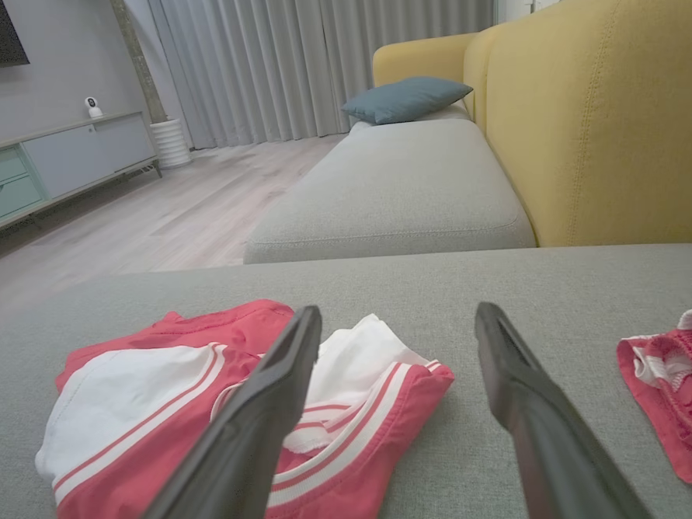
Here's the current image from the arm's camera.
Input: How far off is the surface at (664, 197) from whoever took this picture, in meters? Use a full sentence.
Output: The z-distance from the camera to the surface at (664, 197) is 0.489 m.
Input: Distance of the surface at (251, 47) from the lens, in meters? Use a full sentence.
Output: The range from the camera to the surface at (251, 47) is 3.652 m.
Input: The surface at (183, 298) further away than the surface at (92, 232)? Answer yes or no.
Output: no
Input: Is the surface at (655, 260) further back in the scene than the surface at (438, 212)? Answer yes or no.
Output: no
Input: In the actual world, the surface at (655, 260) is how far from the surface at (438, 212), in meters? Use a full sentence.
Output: The estimated distance from the surface at (438, 212) to the surface at (655, 260) is 0.362 m.
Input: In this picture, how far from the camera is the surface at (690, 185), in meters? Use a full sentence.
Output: The surface at (690, 185) lies at roughly 0.474 m from the camera.
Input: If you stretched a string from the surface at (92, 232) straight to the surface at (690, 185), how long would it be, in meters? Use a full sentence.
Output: The segment joining the surface at (92, 232) and the surface at (690, 185) has a length of 2.477 m.
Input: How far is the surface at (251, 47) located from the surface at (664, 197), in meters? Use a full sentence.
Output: Taking depth into account, the surface at (251, 47) and the surface at (664, 197) are 3.860 m apart.
